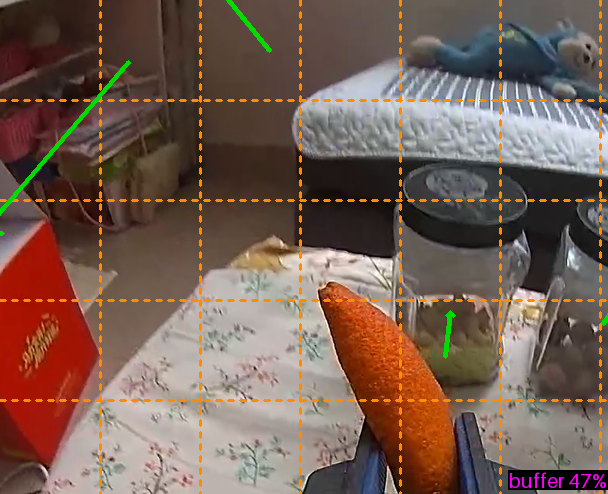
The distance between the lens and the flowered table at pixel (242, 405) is 381mm.
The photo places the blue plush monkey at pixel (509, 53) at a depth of 780mm.
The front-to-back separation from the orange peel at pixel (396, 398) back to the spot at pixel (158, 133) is 1110mm.
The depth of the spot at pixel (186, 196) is 1327mm.
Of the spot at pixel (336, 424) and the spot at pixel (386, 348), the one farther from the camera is the spot at pixel (336, 424).
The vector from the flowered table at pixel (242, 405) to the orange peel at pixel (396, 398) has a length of 304mm.
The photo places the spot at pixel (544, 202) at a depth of 567mm.
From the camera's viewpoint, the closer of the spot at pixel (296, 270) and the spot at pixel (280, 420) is the spot at pixel (280, 420).
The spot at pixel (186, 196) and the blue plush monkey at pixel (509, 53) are 902mm apart.
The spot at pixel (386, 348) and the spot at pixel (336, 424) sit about 274mm from each other.
